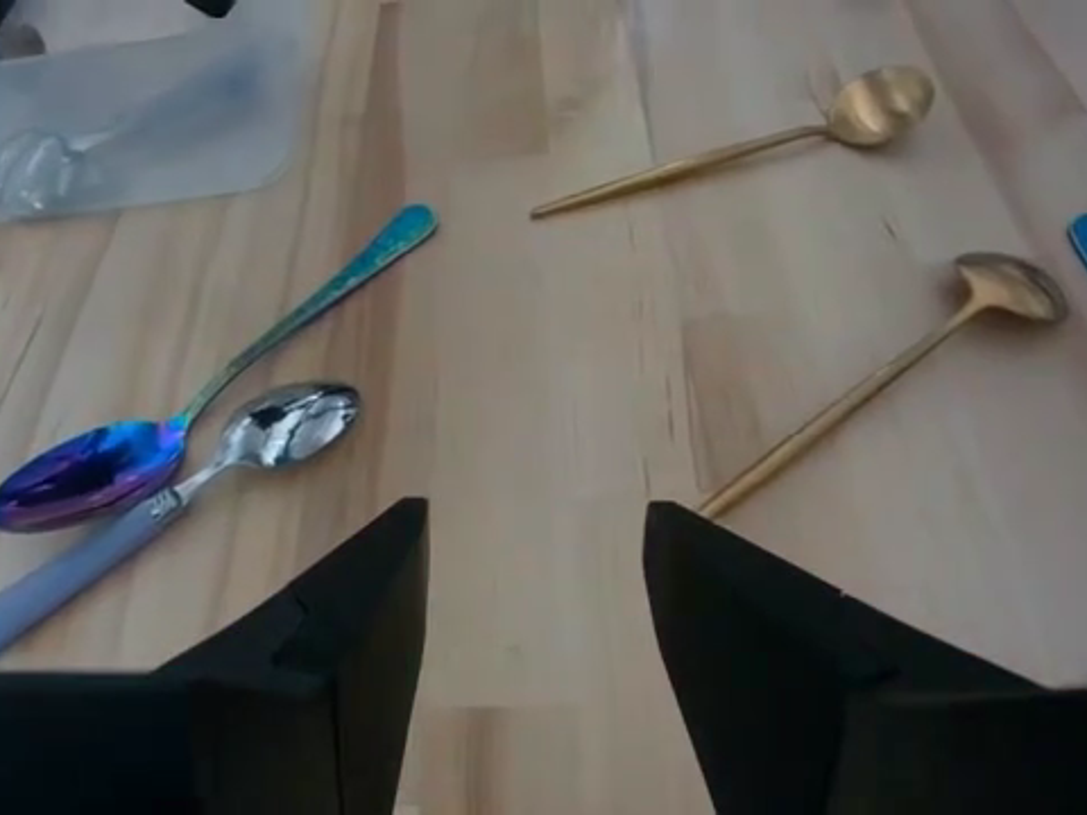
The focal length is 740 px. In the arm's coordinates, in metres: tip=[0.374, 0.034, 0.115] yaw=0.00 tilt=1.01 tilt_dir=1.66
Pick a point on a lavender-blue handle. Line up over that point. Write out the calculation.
Lavender-blue handle: at (150, 517)
Going straight down, the gripper lands at: (582, 740)
Gap right in the picture ≈ -0.141 m
Gap up in the picture ≈ 0.073 m
Picture right, in the arm's axes = (cos(yaw), sin(yaw)) = (cos(0.00), sin(0.00)) = (1.000, 0.000)
Picture up, in the arm's axes = (-sin(yaw), cos(yaw)) = (0.000, 1.000)
Move = gap right * picture right + gap up * picture up = -0.141 * (1.000, 0.000) + 0.073 * (0.000, 1.000) = (-0.141, 0.073) m
Goal = tip + move = (0.374, 0.034) + (-0.141, 0.073) = (0.233, 0.107) m
Length of the move = sqrt((-0.141)^2 + 0.073^2) = 0.159 m
Lined up before the move (within 0.02 m)? 0.159 >= 0.02, so no
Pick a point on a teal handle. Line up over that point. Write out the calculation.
Teal handle: at (347, 277)
Going straight down, the gripper lands at: (582, 740)
Gap right in the picture ≈ -0.082 m
Gap up in the picture ≈ 0.182 m
Picture right, in the arm's axes = (cos(yaw), sin(yaw)) = (cos(0.00), sin(0.00)) = (1.000, 0.000)
Picture up, in the arm's axes = (-sin(yaw), cos(yaw)) = (0.000, 1.000)
Move = gap right * picture right + gap up * picture up = -0.082 * (1.000, 0.000) + 0.182 * (0.000, 1.000) = (-0.082, 0.182) m
Goal = tip + move = (0.374, 0.034) + (-0.082, 0.182) = (0.292, 0.216) m
Length of the move = sqrt((-0.082)^2 + 0.182^2) = 0.200 m
Lined up before the move (within 0.02 m)? 0.200 >= 0.02, so no
